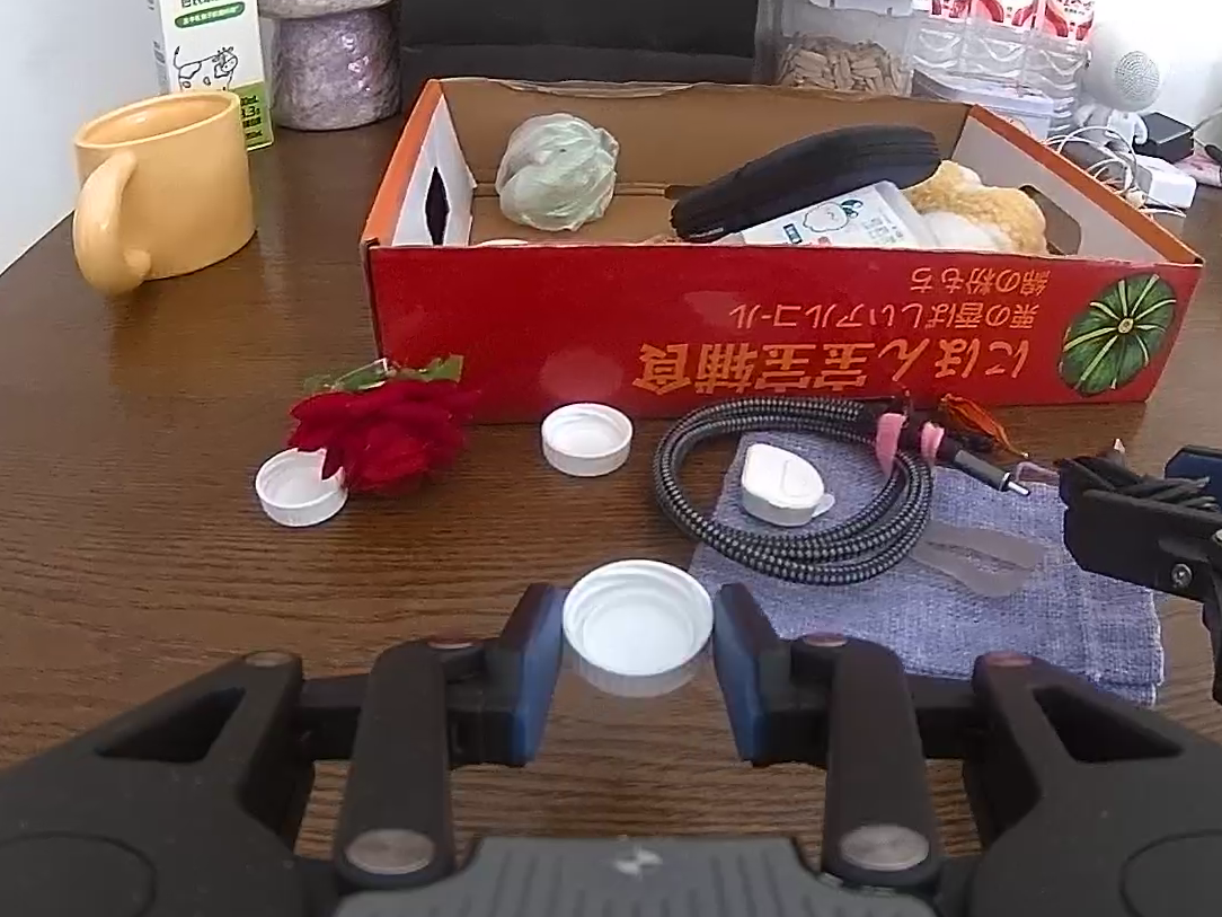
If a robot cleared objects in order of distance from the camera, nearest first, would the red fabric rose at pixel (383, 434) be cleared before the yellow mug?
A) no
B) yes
B)
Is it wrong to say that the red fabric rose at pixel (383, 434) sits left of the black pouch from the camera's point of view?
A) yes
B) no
B)
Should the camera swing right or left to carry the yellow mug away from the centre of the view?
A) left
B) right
B)
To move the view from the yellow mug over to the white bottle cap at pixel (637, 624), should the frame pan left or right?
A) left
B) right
B)
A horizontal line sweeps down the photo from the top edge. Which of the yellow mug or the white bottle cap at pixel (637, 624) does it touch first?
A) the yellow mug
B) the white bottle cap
A)
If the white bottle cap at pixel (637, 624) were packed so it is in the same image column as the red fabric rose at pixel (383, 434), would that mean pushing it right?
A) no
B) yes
A)
